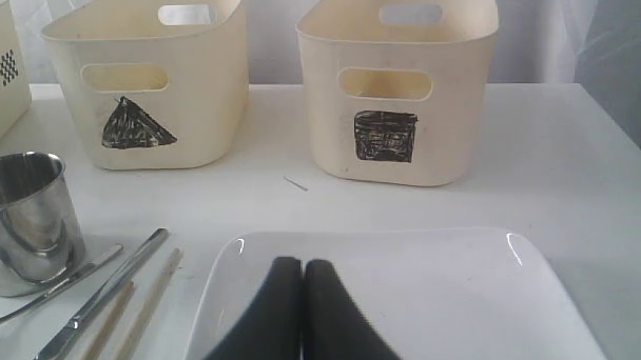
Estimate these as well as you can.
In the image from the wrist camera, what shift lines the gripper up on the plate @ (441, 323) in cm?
9.8 right and 16.4 down
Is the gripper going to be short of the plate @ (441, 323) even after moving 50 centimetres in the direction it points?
No.
